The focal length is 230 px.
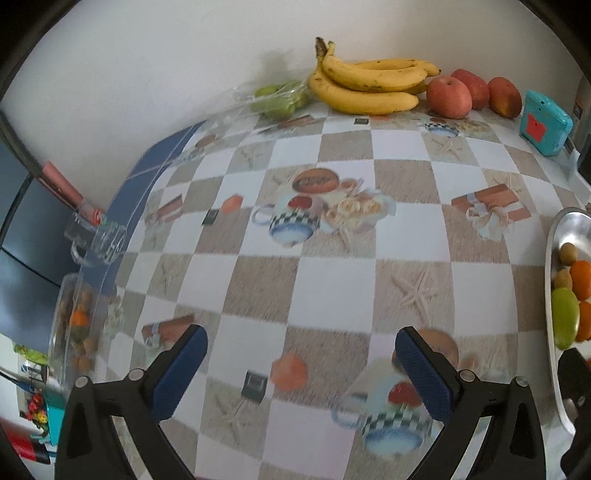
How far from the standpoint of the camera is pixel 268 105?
30.3 centimetres

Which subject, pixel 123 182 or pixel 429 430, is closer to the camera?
pixel 429 430

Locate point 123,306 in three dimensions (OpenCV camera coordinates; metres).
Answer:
(-0.255, 0.067, 0.251)

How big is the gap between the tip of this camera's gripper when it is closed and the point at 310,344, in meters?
0.047

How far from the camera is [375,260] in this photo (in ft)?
0.595

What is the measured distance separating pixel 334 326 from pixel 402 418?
9.0 centimetres

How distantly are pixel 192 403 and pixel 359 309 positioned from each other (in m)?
0.176

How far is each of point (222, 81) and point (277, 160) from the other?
0.318m

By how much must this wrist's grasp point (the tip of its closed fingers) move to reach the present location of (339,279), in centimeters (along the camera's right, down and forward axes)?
(3.3, -1.9, 5.3)

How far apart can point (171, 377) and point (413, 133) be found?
32.9cm

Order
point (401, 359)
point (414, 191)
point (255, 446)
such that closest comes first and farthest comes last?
1. point (401, 359)
2. point (255, 446)
3. point (414, 191)

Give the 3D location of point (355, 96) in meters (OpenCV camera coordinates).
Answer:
(0.080, -0.236, 0.259)

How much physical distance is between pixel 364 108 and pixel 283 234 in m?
0.225

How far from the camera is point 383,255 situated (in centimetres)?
18.1

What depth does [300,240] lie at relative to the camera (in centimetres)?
21.2

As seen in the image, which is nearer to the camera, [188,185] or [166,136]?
[188,185]

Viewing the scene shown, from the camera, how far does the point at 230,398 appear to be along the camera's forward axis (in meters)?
0.160

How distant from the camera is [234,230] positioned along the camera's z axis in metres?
0.243

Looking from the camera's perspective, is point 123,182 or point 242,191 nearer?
point 242,191

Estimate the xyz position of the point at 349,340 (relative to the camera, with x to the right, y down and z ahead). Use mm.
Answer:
(38, 60, 159)

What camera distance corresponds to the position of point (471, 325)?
133mm

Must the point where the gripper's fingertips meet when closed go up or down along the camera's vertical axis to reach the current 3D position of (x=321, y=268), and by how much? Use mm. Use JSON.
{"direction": "up", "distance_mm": 28}

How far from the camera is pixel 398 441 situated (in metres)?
0.111

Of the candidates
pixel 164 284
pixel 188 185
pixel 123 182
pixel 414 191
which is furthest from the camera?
pixel 123 182

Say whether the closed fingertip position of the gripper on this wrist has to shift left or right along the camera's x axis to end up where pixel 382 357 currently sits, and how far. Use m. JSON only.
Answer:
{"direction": "right", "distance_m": 0.060}

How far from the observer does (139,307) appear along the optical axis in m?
0.238

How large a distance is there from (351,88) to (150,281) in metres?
0.392
